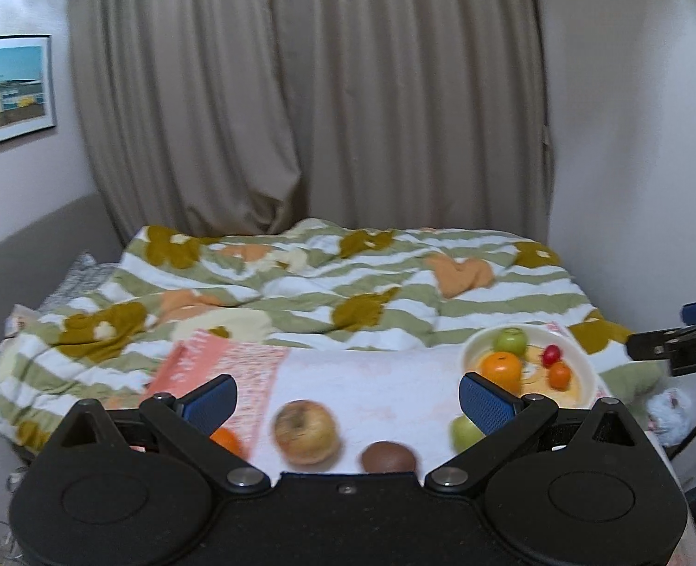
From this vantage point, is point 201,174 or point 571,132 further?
point 201,174

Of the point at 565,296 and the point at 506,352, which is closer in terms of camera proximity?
the point at 506,352

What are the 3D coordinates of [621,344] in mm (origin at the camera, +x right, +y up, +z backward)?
(571, -122, -548)

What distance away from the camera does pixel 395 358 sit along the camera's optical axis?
0.51 meters

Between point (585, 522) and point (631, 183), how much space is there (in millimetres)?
1130

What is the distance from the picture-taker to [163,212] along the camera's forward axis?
1499 mm

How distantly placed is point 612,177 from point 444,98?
2.475ft

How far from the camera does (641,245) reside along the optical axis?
0.74 meters

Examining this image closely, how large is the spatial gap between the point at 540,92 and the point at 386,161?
2.536 feet

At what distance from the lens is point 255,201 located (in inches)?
57.73

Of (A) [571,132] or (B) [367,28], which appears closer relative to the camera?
(A) [571,132]

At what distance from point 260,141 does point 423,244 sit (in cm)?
77.1

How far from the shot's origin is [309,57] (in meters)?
1.22

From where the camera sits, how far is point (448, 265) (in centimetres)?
105.0

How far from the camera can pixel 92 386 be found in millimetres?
728

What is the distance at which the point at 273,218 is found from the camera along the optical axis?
1.52m

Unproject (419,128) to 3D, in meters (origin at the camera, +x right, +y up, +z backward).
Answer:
(0.301, 0.652, -1.338)
